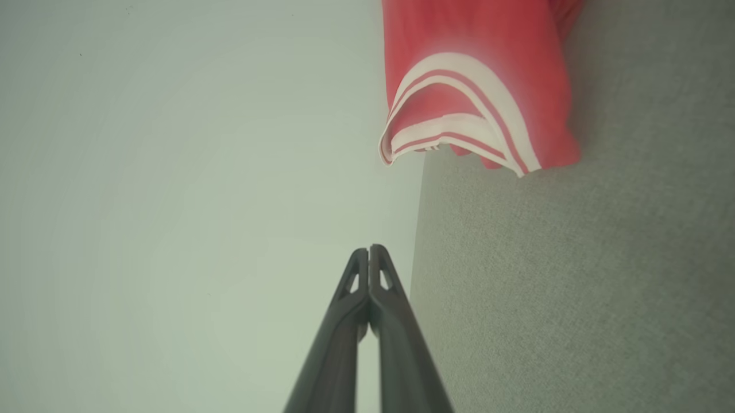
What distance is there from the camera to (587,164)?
141 mm

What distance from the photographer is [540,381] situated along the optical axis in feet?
0.569

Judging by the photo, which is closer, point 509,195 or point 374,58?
point 509,195

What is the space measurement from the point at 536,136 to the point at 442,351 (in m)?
0.282

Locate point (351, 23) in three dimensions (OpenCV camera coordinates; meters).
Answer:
(-0.030, -0.383, 0.525)

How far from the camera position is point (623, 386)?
0.123 metres

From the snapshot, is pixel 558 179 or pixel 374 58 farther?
pixel 374 58

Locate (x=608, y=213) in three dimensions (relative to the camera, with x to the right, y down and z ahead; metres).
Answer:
(0.113, -0.007, 0.130)

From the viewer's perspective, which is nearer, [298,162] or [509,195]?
[509,195]

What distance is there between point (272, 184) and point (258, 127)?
0.386 feet

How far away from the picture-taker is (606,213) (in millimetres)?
131

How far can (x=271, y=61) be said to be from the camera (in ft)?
1.778

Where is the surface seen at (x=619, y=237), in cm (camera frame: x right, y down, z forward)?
(11.4, 0.4, 12.5)

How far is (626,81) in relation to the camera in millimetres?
121

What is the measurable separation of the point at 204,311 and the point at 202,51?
543 mm

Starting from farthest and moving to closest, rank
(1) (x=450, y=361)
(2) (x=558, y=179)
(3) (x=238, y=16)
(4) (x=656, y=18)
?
(3) (x=238, y=16)
(1) (x=450, y=361)
(2) (x=558, y=179)
(4) (x=656, y=18)

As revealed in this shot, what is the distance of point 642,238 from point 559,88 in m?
0.085

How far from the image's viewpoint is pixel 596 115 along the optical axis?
136mm

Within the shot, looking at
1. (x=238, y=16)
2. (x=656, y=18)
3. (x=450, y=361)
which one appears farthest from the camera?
(x=238, y=16)

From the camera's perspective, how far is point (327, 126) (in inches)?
23.40

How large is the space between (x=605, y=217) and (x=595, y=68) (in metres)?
0.074

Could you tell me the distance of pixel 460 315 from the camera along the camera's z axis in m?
0.291

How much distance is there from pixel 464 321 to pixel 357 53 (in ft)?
1.703
